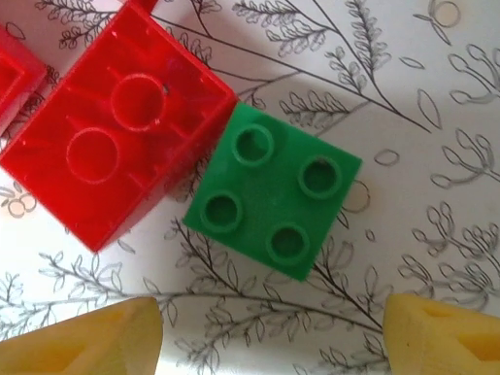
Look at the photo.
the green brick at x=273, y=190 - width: 31 mm.
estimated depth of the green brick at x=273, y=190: 84 mm.
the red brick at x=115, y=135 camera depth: 84 mm.
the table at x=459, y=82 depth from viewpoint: 101 mm.
